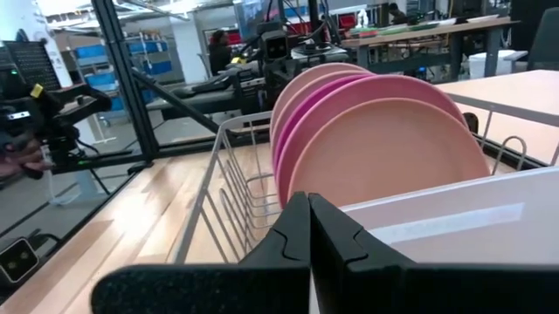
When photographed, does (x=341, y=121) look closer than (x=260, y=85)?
Yes

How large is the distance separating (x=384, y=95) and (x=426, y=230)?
0.456 feet

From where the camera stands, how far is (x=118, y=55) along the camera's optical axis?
0.670 meters

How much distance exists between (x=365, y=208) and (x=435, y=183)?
0.143 meters

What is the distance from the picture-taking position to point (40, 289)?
36.1 cm

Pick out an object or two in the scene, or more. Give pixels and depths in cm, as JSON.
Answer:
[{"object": "tub", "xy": [454, 218], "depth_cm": 17.1}, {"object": "dishes", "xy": [384, 157], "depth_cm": 26.5}]

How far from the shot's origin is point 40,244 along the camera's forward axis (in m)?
0.408

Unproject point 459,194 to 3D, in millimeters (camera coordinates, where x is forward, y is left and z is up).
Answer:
(167, -106, -21)

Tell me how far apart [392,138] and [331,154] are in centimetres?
6.0

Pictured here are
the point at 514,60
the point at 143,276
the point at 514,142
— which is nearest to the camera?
the point at 143,276

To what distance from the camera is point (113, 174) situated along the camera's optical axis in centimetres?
73.9

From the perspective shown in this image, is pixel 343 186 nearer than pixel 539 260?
No

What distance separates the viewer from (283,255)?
0.061 m

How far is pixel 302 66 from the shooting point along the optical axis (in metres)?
0.579

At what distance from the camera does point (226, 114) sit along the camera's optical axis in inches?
44.21

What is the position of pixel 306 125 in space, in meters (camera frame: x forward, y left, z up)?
(0.263, -0.022, 0.032)

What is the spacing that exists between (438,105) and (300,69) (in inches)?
13.57

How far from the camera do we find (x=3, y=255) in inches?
13.95
